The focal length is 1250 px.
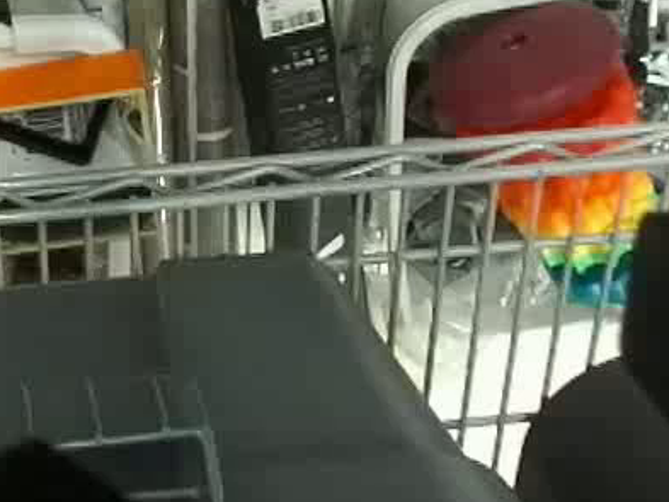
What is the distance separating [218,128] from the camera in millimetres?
1135

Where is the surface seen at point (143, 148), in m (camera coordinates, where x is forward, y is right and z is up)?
(0.932, -0.142, 0.076)

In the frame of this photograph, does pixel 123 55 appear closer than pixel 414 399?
No

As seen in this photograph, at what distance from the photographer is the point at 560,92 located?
103.4 cm

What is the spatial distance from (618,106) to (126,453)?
78.1cm

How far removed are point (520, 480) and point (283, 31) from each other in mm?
500

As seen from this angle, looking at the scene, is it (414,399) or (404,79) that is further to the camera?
(404,79)

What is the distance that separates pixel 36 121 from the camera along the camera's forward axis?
0.893 metres

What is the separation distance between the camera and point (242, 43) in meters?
1.051

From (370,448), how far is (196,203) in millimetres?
132

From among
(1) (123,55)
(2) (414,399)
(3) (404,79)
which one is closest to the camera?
(2) (414,399)

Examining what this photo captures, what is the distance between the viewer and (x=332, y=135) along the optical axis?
110.3 cm

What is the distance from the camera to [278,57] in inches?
40.93

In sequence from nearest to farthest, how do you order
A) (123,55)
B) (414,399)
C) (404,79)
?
(414,399) → (123,55) → (404,79)

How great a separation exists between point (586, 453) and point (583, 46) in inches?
20.48

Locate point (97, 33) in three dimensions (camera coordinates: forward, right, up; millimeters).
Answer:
(921, -176, 164)

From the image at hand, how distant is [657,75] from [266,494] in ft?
2.578

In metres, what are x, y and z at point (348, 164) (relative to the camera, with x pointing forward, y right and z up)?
(0.590, 0.005, 0.040)

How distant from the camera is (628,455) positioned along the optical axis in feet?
1.926

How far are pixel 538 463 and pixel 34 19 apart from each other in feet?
1.648

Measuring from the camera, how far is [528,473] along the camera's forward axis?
629 mm

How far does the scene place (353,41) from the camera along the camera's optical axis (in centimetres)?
120.1
